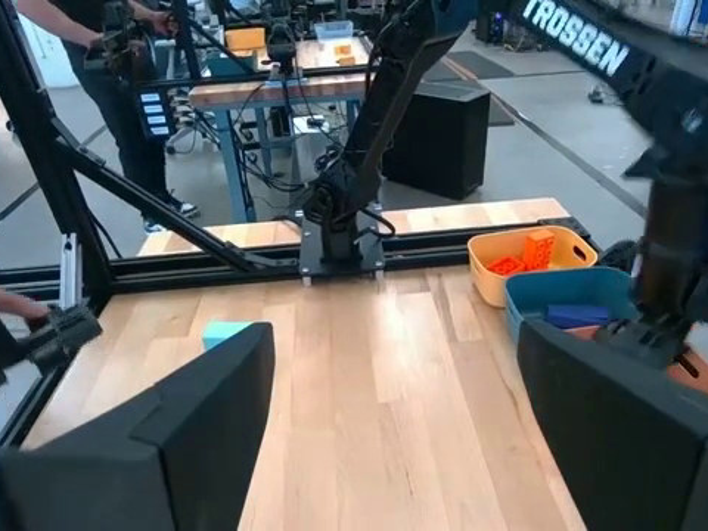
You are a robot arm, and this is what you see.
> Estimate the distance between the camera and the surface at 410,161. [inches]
~106.2 inches
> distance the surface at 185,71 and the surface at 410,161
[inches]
~51.7 inches
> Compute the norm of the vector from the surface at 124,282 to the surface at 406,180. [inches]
~88.4 inches
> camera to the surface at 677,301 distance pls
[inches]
~15.0 inches
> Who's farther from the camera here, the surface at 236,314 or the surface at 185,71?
the surface at 185,71
